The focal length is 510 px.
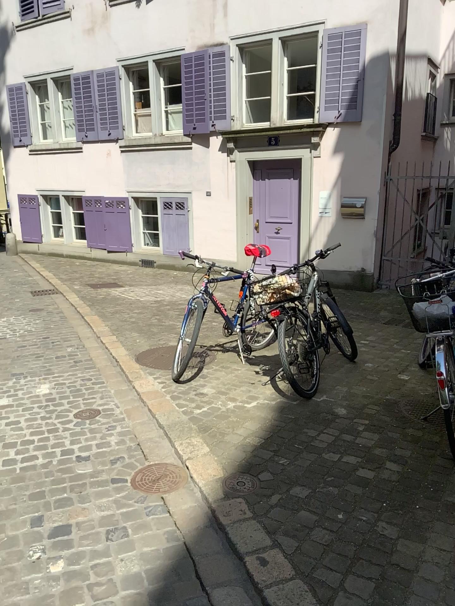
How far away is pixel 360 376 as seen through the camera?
13.7 ft

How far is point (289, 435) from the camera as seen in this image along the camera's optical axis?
3.03 m

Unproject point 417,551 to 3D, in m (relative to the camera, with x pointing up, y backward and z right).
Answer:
(-1.02, -2.06, 0.76)

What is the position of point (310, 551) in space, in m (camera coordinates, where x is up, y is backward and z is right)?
(-1.00, -2.03, 0.33)

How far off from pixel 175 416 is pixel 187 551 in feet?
4.09

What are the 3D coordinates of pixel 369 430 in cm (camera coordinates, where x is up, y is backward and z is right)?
(-80, -314, 88)

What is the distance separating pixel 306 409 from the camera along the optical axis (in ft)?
11.2

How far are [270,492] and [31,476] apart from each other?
1.27 metres

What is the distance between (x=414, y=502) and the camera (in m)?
2.41

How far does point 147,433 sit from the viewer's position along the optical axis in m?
3.12

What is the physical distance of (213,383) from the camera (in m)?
3.83

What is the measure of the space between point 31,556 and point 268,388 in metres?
2.05

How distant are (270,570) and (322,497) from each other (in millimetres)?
563

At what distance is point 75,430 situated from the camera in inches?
126

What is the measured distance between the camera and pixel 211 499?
243 cm

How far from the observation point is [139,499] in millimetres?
2457
